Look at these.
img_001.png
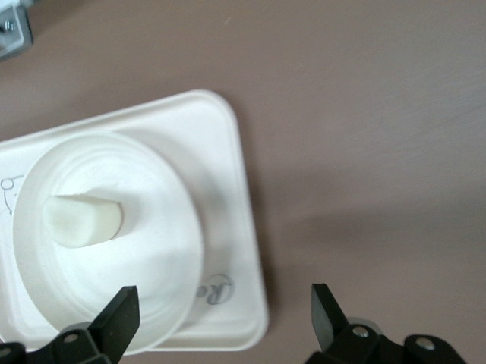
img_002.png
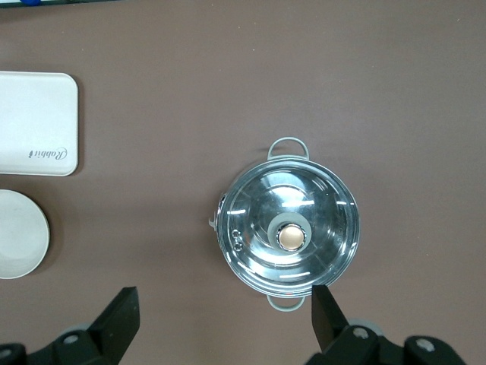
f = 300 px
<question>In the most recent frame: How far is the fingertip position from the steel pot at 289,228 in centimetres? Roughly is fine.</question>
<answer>30 centimetres</answer>
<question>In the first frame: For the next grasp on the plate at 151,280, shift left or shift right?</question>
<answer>Left</answer>
